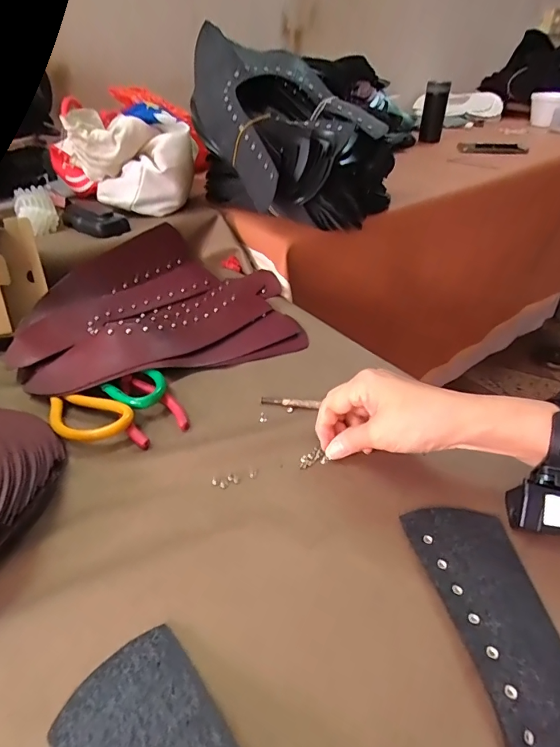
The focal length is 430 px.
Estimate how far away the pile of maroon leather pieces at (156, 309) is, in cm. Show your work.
Opposite edges: (12, 337), (280, 287)
Real size ≈ 32.9 cm
Apparent size = √((280 − 12)² + (337 − 287)²) = 273 px
Depth = focal length × real size ÷ apparent size = 430 × 32.9 ÷ 273 = 51.8 cm
